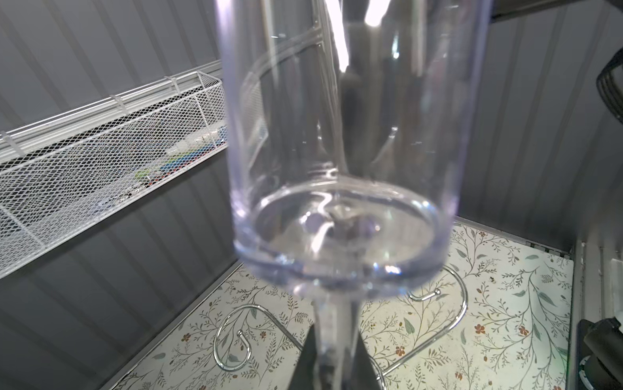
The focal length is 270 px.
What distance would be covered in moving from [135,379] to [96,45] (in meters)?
0.60

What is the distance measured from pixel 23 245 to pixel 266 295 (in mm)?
435

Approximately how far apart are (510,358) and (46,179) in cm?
77.1

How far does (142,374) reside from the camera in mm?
601

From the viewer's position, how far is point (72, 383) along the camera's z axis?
57.8cm

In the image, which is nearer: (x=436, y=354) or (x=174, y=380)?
(x=436, y=354)

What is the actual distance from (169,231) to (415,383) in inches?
22.96

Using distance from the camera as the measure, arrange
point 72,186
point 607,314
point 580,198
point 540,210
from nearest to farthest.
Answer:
point 72,186, point 607,314, point 580,198, point 540,210

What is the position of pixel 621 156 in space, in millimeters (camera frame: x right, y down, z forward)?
(602, -69, 464)

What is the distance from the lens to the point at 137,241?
23.24 inches

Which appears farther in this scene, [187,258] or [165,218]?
[187,258]

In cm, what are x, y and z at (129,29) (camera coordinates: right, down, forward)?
(-31.1, -26.7, 47.5)

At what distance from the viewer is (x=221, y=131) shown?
541 mm

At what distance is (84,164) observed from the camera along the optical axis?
0.40 metres

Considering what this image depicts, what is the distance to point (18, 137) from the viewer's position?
406 mm

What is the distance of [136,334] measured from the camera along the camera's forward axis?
64.8cm

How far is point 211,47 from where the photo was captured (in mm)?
583
